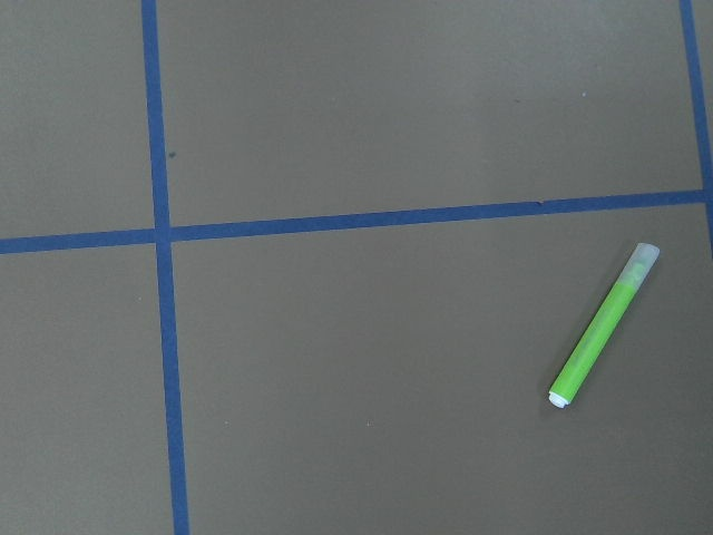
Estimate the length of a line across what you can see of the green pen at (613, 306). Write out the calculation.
Physical size ~ 13.4 cm
Edges: (555, 404), (650, 245)
Size in pixels = sqrt((650 - 555)**2 + (404 - 245)**2) = 185 px
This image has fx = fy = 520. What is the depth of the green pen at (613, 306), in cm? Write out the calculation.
Depth = focal length * physical size / size in pixels = 520 * 13.4 / 185 = 37.7 cm
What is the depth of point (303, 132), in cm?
37.0
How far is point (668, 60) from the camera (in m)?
0.395
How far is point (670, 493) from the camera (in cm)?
37.3
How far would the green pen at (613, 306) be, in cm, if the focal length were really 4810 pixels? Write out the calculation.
Depth = focal length * physical size / size in pixels = 4810 * 13.4 / 185 = 348.4 cm
